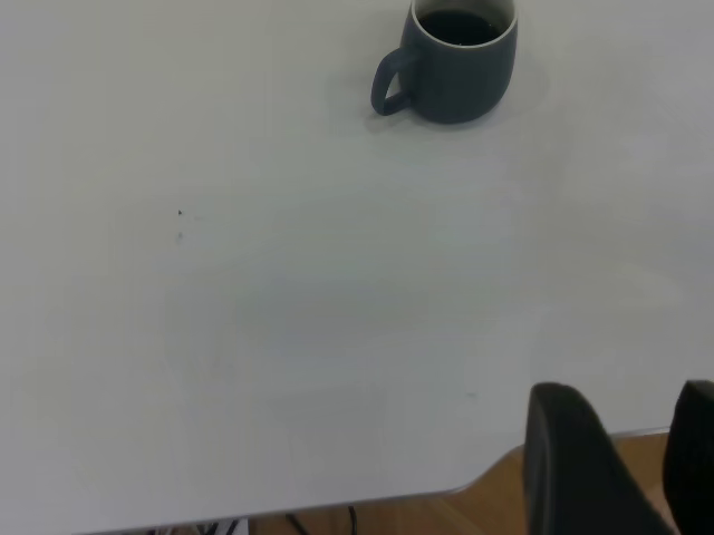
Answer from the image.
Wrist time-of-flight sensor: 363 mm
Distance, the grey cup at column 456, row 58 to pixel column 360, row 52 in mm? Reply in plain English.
Around 135 mm.
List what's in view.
A dark mug on a white table, two black gripper fingers, and some brown floor with dark cables below the table edge.
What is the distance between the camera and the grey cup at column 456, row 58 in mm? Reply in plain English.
Maybe 494 mm.
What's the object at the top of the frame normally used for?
Holding drinks
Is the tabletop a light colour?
Yes, the tabletop is white.
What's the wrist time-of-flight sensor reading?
363 mm
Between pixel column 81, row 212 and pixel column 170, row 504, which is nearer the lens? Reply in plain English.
Pixel column 170, row 504, I think.
